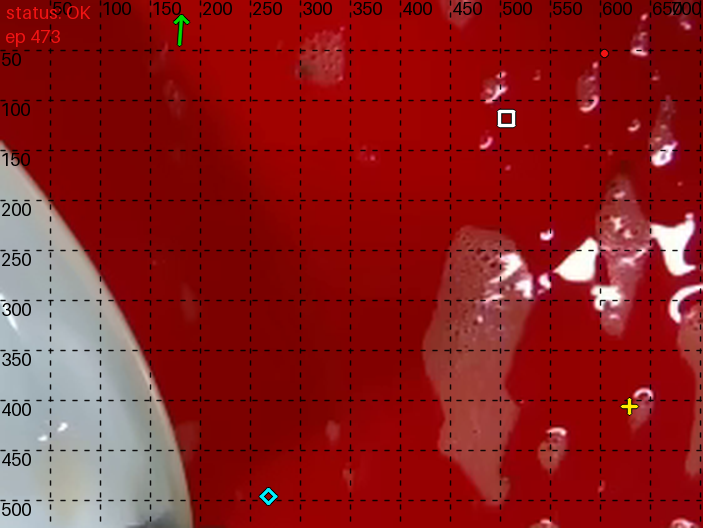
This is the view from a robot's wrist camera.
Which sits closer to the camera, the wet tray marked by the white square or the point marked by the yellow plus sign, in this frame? the wet tray marked by the white square
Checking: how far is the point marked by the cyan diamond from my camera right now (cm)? approx. 11.1cm
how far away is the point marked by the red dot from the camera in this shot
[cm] approx. 9.3cm
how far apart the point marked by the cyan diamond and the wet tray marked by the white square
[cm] approx. 5.7cm
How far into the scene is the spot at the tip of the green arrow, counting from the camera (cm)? approx. 7.8cm
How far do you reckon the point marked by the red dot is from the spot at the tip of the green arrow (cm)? approx. 4.5cm
